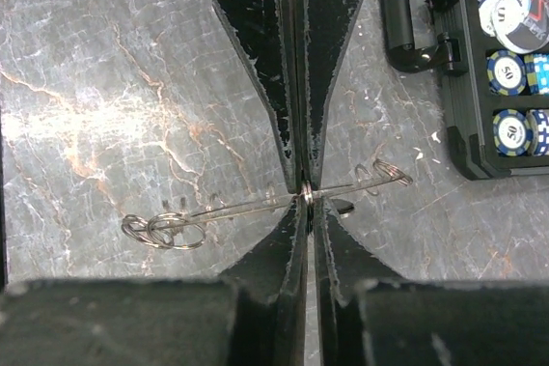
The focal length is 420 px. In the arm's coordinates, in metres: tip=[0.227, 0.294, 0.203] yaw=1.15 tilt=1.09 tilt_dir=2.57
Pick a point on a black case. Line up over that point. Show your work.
Black case: at (463, 48)
Where the gripper would land: (246, 219)
Gap right in the image: about 0.168 m
Gap up in the image: about 0.140 m
Image right, in the arm's axes = (cos(yaw), sin(yaw)) = (cos(1.15), sin(1.15)) = (0.408, 0.913)
Image up, in the arm's axes = (-sin(yaw), cos(yaw)) = (-0.913, 0.408)
Move = gap right * image right + gap up * image up = 0.168 * (0.408, 0.913) + 0.140 * (-0.913, 0.408) = (-0.059, 0.211) m
New position = tip + move = (0.227, 0.294) + (-0.059, 0.211) = (0.168, 0.505) m
Distance to move = sqrt((-0.059)^2 + 0.211^2) = 0.219 m
Lined up to begin with (within 0.02 m)? 0.219 >= 0.02, so no
